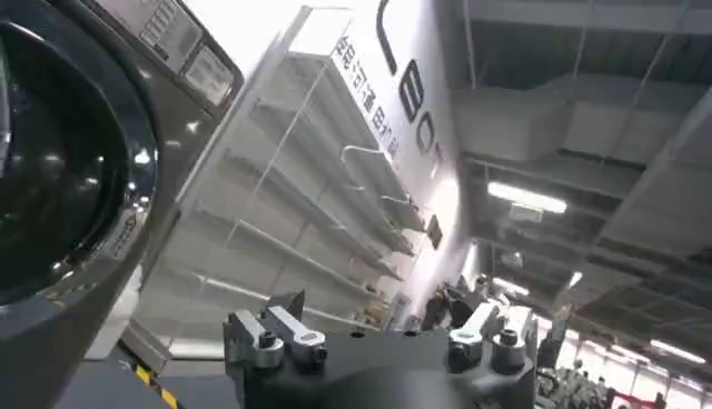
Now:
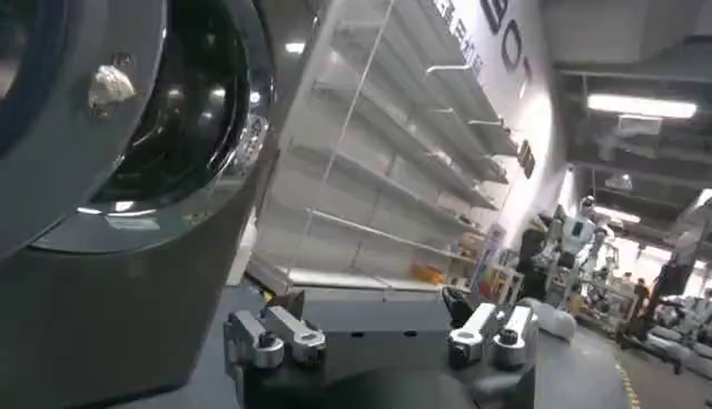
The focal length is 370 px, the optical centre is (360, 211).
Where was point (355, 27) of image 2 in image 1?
[275, 104]
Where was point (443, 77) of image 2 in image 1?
[358, 156]
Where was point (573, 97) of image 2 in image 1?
[478, 181]
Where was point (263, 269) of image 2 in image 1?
[140, 339]
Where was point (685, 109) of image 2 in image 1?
[560, 205]
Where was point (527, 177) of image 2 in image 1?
[435, 248]
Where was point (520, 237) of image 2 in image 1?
[424, 305]
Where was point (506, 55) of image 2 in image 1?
[420, 139]
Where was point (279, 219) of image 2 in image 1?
[170, 284]
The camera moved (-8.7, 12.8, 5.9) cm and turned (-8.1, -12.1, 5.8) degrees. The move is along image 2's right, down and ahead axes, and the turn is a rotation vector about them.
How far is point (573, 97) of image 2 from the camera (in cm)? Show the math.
Same point in image 1: (478, 181)
Lens distortion: small
Corrected for the turn = (478, 181) rotated by (8.1, 12.1, -5.8) degrees = (569, 104)
Shift in y = 104 - 97 = 7 px, too small to triangulate
Estimated depth ≈ 608.2 cm
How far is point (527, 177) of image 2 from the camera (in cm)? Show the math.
Same point in image 1: (435, 248)
Lens distortion: small
Corrected for the turn = (435, 248) rotated by (8.1, 12.1, -5.8) degrees = (522, 184)
Shift in y = 184 - 177 = 7 px, too small to triangulate
Estimated depth ≈ 590.9 cm
